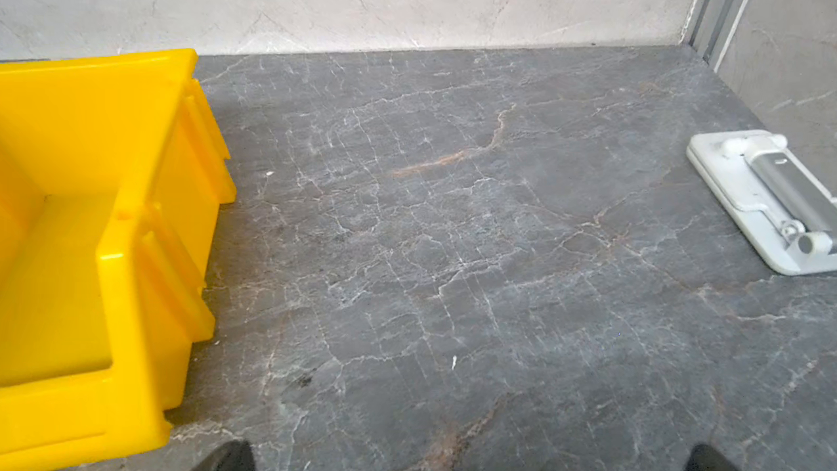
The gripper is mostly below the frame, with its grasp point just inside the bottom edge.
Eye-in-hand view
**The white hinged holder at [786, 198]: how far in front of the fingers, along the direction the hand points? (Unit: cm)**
approximately 17.9 centimetres

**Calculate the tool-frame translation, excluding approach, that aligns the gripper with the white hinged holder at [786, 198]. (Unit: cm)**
18.1 centimetres right; 2.4 centimetres down

